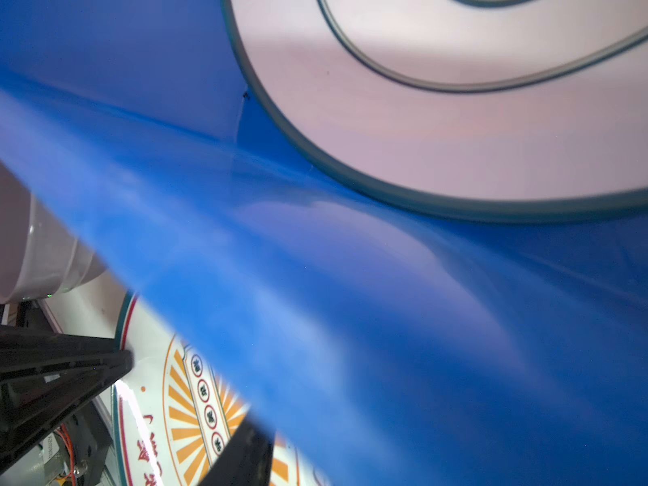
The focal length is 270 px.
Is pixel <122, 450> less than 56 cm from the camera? yes
